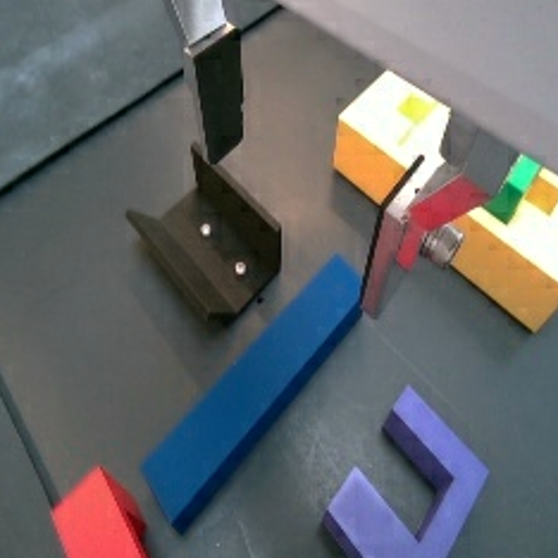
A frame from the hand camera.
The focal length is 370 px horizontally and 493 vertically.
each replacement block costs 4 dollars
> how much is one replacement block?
one replacement block costs 4 dollars.
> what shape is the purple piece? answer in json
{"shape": "u-shaped"}
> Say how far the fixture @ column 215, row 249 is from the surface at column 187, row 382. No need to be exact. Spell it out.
four inches
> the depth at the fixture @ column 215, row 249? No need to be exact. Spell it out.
fourteen inches
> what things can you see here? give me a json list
["black bracket with two screws", "long blue block", "purple u-shaped block", "red block", "yellow block with slots", "green piece", "gripper fingers"]
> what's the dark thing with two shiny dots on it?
it's a black channel-shaped bracket held down with two screws.
